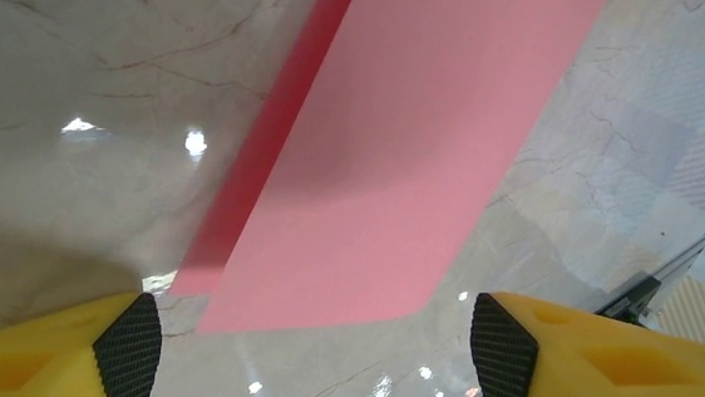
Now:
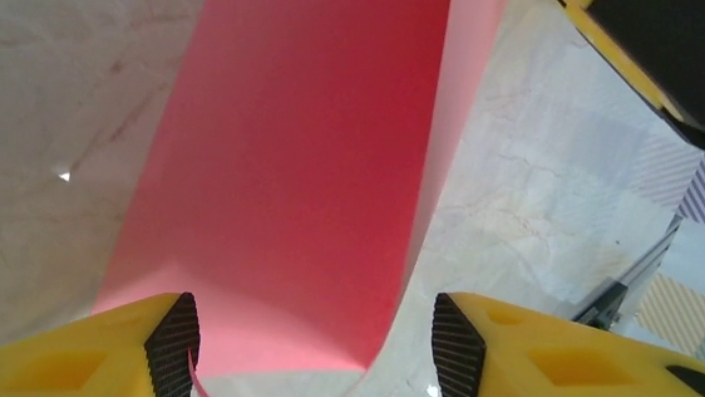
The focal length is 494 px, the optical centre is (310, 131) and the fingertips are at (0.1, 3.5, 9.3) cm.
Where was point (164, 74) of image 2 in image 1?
out of view
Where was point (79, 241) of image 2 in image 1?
[223, 113]
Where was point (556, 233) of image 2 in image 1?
[616, 211]
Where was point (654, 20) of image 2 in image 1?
out of view
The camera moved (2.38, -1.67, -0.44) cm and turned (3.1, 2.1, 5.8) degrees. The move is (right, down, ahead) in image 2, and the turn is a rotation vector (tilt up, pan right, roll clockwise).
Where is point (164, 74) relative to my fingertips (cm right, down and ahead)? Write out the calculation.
In image 1: out of view, so can't triangulate
Depth by eye ≈ 8.7 cm
Right of the camera = (x - centre x) * depth / focal length = (164 - 310) * 8.7 / 494 = -2.6 cm
Down from the camera = (y - centre y) * depth / focal length = (74 - 131) * 8.7 / 494 = -1.0 cm
From the fingertips = (right, down, depth) - fingertips = (-2.6, -1.0, 8.7) - (0.1, 3.5, 9.3) = (-2.7, -4.5, -0.6) cm
Between the fingers? no
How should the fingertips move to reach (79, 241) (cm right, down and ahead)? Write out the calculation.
In image 1: (223, 113)
Lens distortion: small
With the camera's turn undone = (223, 113) rotated by (-3.1, -2.1, -5.8) degrees = (204, 150)
Disparity in x = 204 - 79 = 125 px
Pixels from centre = 204 - 310 = -106 px
Depth = (focal length * move right - pixels from centre * move ahead) / disparity = (494 * 2.38 - (-106) * (-0.44)) / 125 = (1175.72 - 46.64) / 125 = 1129.08 / 125 = 9.0 cm
Right of the camera = (x - centre x) * depth / focal length = (79 - 310) * 9.0 / 494 = -4.2 cm
Down from the camera = (y - centre y) * depth / focal length = (241 - 131) * 9.0 / 494 = 2.0 cm
From the fingertips = (right, down, depth) - fingertips = (-4.2, 2.0, 9.0) - (0.1, 3.5, 9.3) = (-4.3, -1.5, -0.3) cm
Between the fingers? maybe
